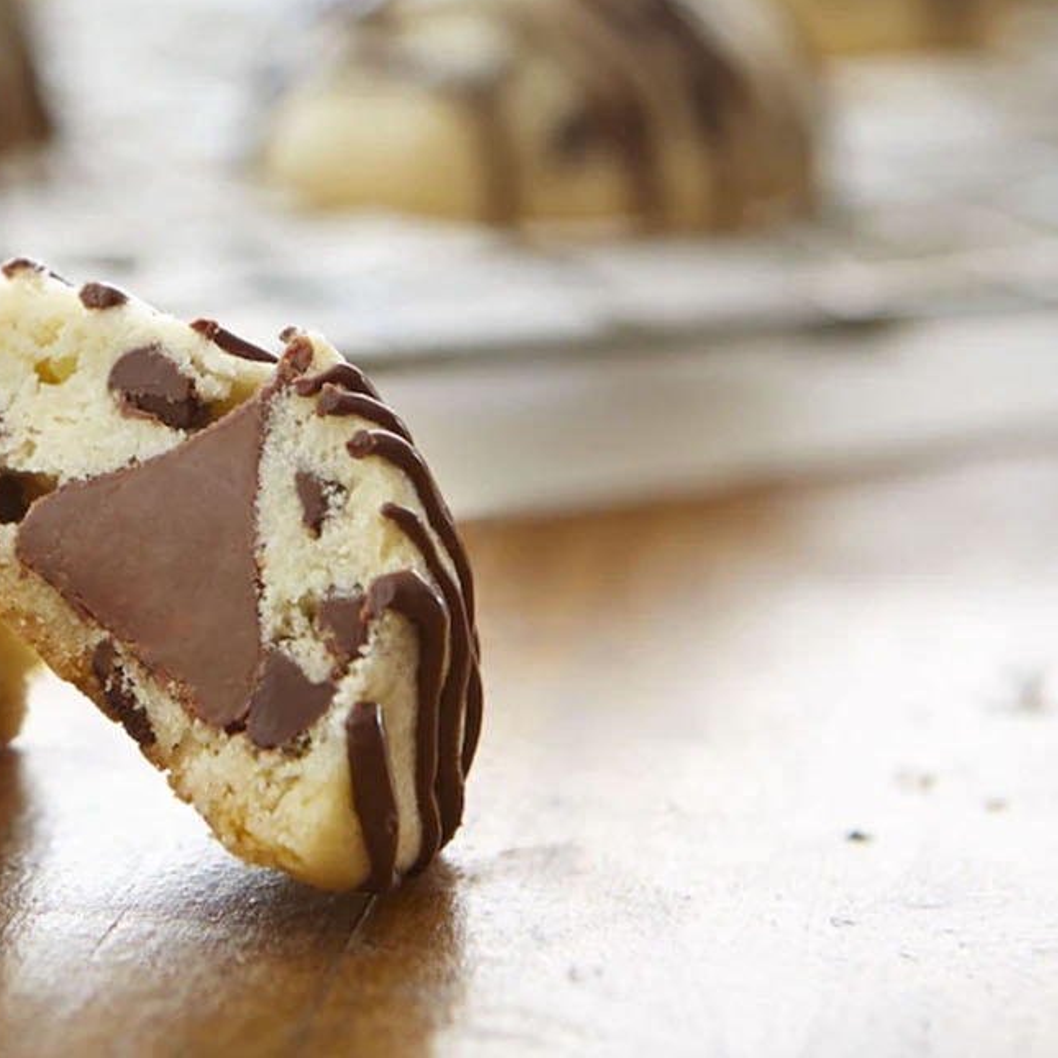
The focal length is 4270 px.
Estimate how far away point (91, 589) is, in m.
0.260
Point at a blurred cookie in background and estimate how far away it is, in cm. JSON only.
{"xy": [545, 84], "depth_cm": 42.1}
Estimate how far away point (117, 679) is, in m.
0.261
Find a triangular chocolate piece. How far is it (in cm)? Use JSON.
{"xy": [168, 563], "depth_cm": 25.9}
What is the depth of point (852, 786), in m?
0.278
